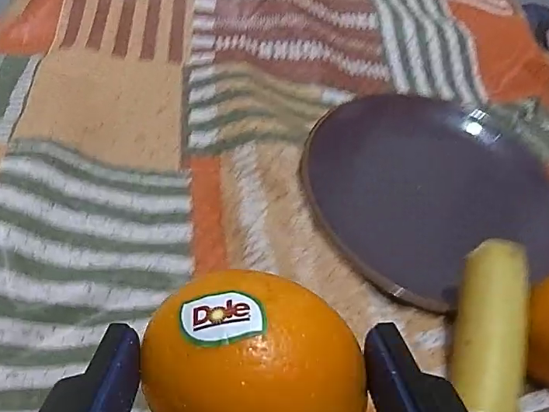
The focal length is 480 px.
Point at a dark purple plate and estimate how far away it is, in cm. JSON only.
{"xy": [407, 181], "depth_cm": 31.0}
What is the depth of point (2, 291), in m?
0.214
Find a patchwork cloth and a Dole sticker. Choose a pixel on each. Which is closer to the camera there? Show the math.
Patchwork cloth: pixel (109, 149), depth ≈ 30.8 cm
Dole sticker: pixel (221, 318), depth ≈ 10.1 cm
Comparison: 10.1 < 30.8
Closer to the camera: Dole sticker
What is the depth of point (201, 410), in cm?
9.4
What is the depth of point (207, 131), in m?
0.339
